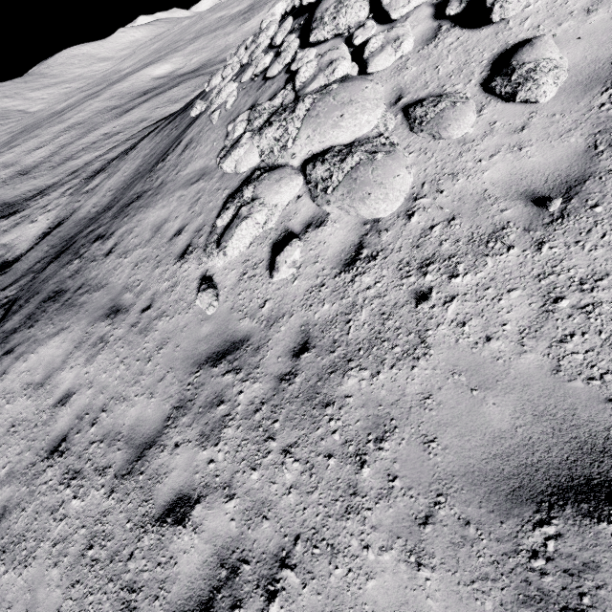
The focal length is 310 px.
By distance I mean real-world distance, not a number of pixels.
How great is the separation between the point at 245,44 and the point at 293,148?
43.5ft

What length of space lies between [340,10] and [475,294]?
718 cm

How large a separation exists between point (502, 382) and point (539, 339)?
49cm

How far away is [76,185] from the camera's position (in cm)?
2303

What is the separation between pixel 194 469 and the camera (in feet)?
12.2

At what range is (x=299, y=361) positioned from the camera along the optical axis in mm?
3785

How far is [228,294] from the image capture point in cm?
523

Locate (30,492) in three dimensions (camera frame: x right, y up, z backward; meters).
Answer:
(-4.47, -3.03, -4.96)

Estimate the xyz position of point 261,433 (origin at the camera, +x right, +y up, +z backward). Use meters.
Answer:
(-0.51, -1.47, -3.52)

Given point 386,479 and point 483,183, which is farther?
point 483,183

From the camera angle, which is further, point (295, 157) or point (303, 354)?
point (295, 157)

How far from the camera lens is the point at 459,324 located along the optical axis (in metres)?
3.04

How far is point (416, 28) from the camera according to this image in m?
5.44

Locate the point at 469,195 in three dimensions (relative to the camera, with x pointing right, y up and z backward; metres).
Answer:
(1.92, 1.29, -3.58)

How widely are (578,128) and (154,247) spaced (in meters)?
8.06

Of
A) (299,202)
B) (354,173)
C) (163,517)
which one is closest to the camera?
(163,517)

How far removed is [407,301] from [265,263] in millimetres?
2500

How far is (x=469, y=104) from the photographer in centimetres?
400

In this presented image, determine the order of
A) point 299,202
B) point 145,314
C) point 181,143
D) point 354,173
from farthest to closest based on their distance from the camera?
point 181,143 → point 145,314 → point 299,202 → point 354,173

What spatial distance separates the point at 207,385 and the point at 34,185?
274 ft

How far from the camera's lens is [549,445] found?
7.45 ft

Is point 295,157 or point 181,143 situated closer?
point 295,157

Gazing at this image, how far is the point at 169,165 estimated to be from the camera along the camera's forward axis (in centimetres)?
1059
